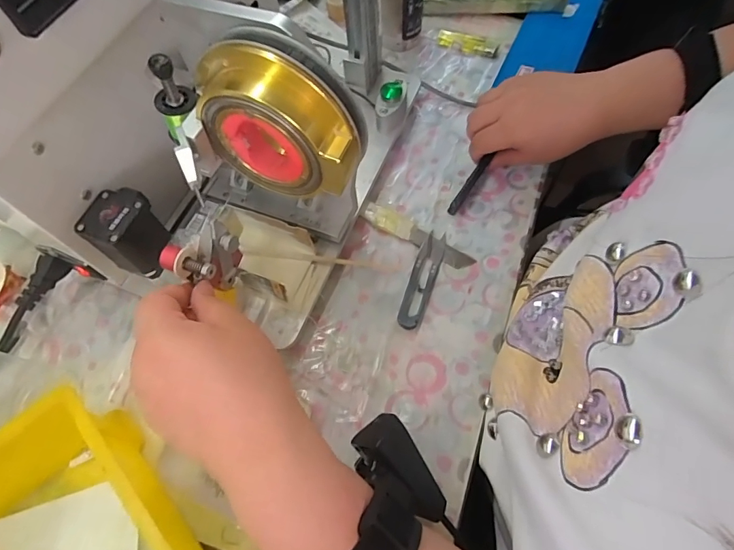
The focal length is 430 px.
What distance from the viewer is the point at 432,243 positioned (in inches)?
16.39

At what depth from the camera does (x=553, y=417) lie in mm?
250

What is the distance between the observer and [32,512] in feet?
1.058

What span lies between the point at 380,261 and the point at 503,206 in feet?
0.455

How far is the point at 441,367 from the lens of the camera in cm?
36.4

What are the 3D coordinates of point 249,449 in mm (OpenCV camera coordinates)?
(-57, 84, 207)

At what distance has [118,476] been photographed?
27.4 centimetres

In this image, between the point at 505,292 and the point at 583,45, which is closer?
the point at 505,292

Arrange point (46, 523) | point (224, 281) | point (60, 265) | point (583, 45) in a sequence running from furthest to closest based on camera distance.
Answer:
point (583, 45) → point (60, 265) → point (46, 523) → point (224, 281)

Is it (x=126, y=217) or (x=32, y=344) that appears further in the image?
(x=32, y=344)

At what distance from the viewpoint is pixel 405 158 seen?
460 millimetres

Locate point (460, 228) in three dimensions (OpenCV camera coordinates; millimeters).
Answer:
(93, -46, 425)

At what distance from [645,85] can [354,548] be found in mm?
397

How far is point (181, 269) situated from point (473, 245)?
26.8 cm

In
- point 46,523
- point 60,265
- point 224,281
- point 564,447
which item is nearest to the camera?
point 564,447

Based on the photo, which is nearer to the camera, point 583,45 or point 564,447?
point 564,447

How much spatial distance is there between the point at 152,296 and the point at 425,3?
0.495m

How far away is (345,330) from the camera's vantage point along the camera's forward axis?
0.388 m

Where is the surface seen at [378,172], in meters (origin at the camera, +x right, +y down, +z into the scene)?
(0.012, -0.106, 0.445)

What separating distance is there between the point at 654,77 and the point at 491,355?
10.30 inches

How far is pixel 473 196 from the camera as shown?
0.440 meters

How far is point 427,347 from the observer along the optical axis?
0.374 meters
